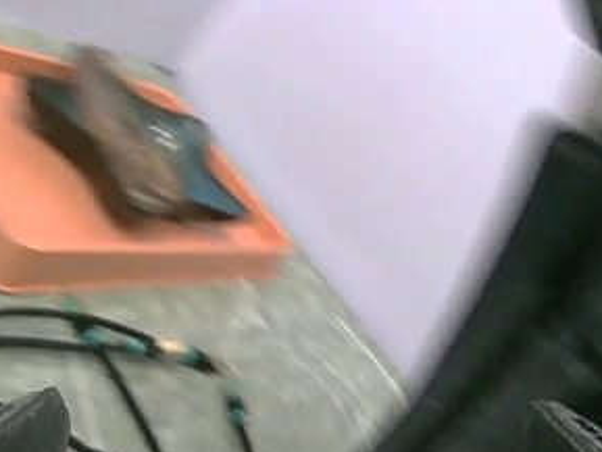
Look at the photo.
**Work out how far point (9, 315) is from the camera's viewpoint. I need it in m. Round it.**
I'd estimate 0.52 m.

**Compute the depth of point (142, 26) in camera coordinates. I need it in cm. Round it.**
The depth is 96 cm.

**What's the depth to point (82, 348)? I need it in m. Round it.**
I'd estimate 0.54 m.

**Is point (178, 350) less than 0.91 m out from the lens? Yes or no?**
Yes.

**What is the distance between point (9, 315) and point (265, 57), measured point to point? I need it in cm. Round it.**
55 cm or so.

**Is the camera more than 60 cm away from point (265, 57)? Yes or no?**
Yes.

